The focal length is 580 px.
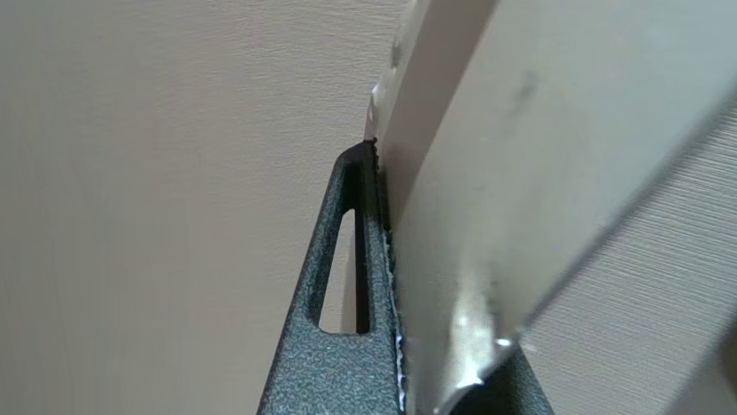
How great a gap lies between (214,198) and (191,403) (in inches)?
5.63

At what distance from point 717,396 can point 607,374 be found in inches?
1.08

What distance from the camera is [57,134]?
22.0cm

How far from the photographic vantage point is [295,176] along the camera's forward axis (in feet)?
0.594

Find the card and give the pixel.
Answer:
[554, 139]

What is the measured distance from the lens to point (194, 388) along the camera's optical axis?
28.2 centimetres

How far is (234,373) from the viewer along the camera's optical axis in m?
0.259

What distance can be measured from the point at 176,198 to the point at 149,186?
12mm

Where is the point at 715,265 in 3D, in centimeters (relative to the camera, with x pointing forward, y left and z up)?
(14.4, -8.3, -1.4)

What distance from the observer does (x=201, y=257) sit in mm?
223

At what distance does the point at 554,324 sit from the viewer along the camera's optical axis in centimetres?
17.3

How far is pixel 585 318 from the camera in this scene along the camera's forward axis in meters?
0.167

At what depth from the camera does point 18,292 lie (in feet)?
1.016

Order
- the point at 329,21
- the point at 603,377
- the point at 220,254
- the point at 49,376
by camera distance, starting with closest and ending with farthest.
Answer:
the point at 329,21, the point at 603,377, the point at 220,254, the point at 49,376

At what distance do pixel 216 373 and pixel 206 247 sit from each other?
3.09 inches

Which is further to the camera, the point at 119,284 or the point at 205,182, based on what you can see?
the point at 119,284

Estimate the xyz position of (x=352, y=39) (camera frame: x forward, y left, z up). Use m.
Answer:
(0.148, 0.005, 0.044)

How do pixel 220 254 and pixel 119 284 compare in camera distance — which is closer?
pixel 220 254
